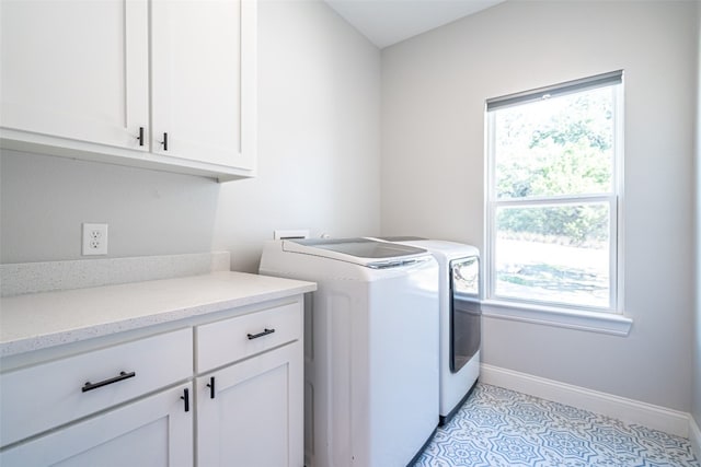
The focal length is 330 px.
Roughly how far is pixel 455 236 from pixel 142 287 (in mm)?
2031

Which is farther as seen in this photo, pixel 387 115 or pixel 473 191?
pixel 387 115

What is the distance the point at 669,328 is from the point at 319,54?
266cm

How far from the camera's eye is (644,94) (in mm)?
1810

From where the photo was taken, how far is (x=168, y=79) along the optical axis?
116cm

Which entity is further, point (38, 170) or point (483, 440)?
point (483, 440)

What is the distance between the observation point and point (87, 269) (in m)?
1.21

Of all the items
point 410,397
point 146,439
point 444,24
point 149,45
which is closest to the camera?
point 146,439

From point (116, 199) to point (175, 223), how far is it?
0.82 feet

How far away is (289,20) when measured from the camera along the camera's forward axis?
2.02 m

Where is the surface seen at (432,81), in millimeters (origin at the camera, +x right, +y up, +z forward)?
(651, 1214, 2598)

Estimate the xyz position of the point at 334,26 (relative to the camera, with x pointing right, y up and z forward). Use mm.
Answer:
(-116, 1510, 2375)

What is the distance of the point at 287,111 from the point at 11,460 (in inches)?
72.9

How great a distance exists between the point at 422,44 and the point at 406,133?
0.71 m

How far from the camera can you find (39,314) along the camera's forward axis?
0.84m

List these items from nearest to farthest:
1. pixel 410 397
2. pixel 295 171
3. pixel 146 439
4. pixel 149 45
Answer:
pixel 146 439
pixel 149 45
pixel 410 397
pixel 295 171

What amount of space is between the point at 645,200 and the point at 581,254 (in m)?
0.44

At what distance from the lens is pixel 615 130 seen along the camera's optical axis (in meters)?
1.94

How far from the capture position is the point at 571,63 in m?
2.04

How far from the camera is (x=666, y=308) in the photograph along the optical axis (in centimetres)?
177

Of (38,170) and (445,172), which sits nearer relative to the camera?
(38,170)

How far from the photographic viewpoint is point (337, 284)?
1333 millimetres

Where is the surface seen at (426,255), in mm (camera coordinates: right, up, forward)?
(390, -112, 1667)
